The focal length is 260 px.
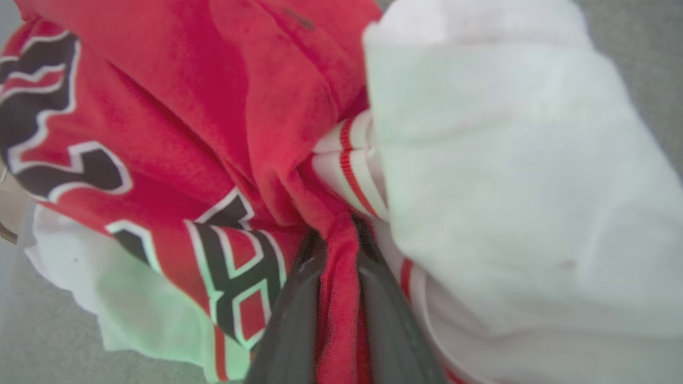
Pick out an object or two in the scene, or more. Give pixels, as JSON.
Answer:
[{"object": "garment", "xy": [224, 123]}]

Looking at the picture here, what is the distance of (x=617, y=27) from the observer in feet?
0.32

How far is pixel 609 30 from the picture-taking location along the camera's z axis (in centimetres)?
9.8
